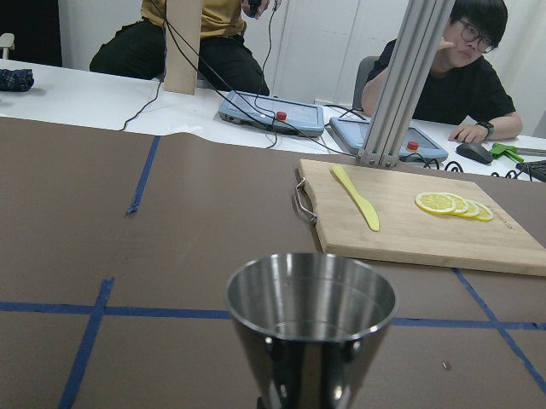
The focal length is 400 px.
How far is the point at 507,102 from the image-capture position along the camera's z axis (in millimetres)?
1467

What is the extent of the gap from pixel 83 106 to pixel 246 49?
0.762 meters

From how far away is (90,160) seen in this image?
0.568m

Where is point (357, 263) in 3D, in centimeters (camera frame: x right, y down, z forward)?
(3.0, 2.0, 14.1)

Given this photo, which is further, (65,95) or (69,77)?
(69,77)

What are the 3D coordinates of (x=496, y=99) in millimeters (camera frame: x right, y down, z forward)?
(822, -397, 1461)

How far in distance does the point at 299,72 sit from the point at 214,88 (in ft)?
4.159

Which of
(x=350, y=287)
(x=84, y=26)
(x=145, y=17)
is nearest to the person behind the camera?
(x=350, y=287)

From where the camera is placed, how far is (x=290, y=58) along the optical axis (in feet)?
8.133

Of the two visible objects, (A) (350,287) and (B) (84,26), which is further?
(B) (84,26)

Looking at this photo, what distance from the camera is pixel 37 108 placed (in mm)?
938

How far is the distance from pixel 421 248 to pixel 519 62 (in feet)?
7.731

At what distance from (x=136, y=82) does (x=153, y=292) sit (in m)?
1.043

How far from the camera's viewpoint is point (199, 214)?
1.649 ft

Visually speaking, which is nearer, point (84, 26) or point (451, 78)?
point (451, 78)

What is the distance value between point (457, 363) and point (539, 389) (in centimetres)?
7.4

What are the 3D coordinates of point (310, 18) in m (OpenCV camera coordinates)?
(0.219, -1.129, 2.373)

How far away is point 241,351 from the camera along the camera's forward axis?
33.7 cm

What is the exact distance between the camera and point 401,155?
3.405 ft

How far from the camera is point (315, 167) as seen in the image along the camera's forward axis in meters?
0.642

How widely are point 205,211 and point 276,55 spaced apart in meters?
2.166

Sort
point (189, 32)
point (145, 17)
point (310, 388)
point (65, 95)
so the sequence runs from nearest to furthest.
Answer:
1. point (310, 388)
2. point (65, 95)
3. point (189, 32)
4. point (145, 17)

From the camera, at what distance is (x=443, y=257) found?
1.610ft
